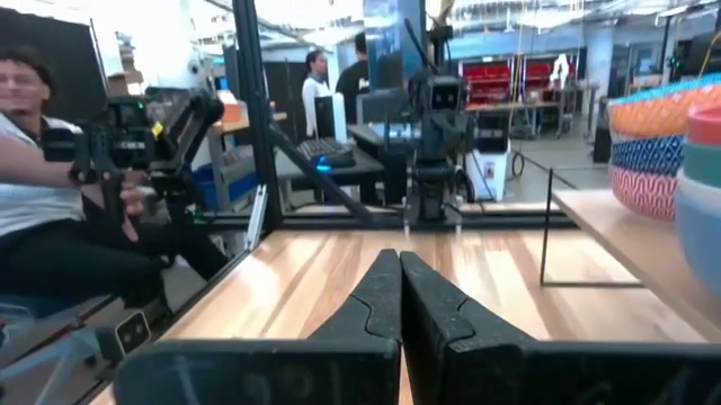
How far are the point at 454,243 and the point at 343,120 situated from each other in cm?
131.8

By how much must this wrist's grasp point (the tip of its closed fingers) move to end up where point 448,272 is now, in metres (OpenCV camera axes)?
(0.129, 0.094, 0.497)

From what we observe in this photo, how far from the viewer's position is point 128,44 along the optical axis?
3429mm

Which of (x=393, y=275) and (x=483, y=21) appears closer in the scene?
(x=393, y=275)

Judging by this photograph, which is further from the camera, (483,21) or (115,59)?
(483,21)

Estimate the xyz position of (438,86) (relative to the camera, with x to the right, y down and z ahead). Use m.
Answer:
(0.114, -0.183, 0.561)

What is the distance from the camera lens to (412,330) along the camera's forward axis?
82mm

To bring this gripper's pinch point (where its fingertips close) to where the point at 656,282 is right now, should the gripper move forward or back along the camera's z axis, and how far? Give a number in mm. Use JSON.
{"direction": "forward", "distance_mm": 164}

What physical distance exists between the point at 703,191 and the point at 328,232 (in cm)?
67.4

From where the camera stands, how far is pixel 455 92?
1.856ft

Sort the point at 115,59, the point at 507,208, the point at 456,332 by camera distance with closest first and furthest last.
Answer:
the point at 456,332, the point at 507,208, the point at 115,59

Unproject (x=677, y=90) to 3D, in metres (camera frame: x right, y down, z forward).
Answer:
(0.286, -0.105, 0.330)

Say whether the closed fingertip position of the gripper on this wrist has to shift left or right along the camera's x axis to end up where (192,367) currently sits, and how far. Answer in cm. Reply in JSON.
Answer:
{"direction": "left", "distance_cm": 2.7}

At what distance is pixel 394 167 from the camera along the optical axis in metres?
1.17

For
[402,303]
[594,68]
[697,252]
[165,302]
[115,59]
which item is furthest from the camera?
[594,68]

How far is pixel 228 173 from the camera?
8.110 ft

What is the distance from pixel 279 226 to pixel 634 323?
2.259ft

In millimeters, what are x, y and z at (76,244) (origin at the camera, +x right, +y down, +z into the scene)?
(-879, 121, 1098)

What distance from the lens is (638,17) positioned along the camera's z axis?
4051 mm

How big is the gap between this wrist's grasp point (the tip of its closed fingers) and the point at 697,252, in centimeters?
21.5

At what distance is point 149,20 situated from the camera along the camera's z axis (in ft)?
11.50

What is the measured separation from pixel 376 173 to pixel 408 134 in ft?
2.09

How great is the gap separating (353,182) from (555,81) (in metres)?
4.16

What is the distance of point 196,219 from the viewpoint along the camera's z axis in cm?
91.4

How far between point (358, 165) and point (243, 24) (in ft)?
1.97

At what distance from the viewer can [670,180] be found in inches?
13.57

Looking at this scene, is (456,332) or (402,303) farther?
(402,303)
